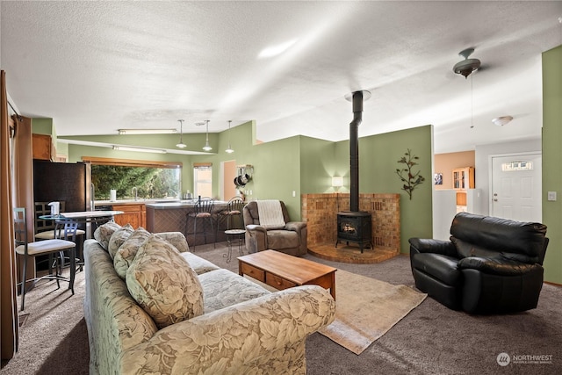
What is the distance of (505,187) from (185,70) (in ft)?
25.9

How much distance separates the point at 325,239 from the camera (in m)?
5.30

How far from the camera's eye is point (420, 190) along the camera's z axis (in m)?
4.41

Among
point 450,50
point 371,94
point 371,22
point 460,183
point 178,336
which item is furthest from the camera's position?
point 460,183

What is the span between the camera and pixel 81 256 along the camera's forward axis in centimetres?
385

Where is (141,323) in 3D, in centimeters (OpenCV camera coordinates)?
(-56, 55, 101)

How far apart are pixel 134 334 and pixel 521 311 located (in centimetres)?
320

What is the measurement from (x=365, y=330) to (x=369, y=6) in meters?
2.72

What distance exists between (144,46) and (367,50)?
7.43ft

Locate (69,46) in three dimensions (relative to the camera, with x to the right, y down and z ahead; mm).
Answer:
(-1771, -1178, 2102)

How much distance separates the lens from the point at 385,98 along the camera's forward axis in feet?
14.5

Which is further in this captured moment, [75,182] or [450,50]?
[75,182]

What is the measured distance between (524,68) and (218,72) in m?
4.07

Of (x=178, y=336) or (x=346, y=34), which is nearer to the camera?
(x=178, y=336)

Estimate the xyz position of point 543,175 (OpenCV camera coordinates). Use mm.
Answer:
(3290, -154, 3135)

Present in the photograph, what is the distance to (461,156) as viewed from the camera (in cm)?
807

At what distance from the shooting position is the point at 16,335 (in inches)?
74.0

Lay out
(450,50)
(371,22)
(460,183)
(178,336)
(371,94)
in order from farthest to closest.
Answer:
(460,183) > (371,94) > (450,50) > (371,22) > (178,336)

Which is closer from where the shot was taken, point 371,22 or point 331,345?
point 331,345

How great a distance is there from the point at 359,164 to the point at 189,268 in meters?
4.46

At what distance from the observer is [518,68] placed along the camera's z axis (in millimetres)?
3379

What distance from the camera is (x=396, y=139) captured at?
4.71 meters

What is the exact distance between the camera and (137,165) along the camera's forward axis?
22.5 ft
